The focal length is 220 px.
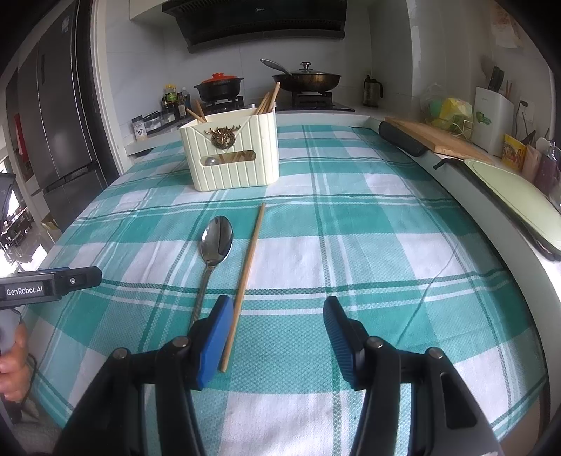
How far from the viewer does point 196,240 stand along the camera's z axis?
0.270 meters

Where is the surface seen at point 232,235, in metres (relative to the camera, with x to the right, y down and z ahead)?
(-0.052, -0.009, 0.252)

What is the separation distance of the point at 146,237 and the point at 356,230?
0.984 ft

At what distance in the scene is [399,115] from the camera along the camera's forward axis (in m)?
0.719

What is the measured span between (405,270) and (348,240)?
0.252 ft

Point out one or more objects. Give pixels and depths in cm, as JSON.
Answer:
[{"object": "cream ribbed utensil box", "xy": [232, 154], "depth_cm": 32.9}, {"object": "shiny metal spoon", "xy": [215, 245], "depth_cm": 24.0}, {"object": "single wooden chopstick", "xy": [245, 280], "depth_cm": 21.2}]

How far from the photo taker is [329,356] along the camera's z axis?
0.149 meters

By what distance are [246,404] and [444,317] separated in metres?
0.191

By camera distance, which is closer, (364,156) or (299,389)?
(299,389)

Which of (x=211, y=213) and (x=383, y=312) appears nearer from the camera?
(x=383, y=312)

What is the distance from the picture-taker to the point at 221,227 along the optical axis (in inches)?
9.78

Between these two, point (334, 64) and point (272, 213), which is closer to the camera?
point (272, 213)

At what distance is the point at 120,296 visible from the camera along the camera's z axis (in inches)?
8.00

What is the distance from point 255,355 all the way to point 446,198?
0.406 metres

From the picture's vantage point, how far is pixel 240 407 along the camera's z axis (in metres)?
0.122

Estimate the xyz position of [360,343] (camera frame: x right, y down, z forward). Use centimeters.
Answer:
(3.3, 4.0, 7.4)

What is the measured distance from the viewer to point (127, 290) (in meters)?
0.211

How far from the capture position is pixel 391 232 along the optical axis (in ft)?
0.819
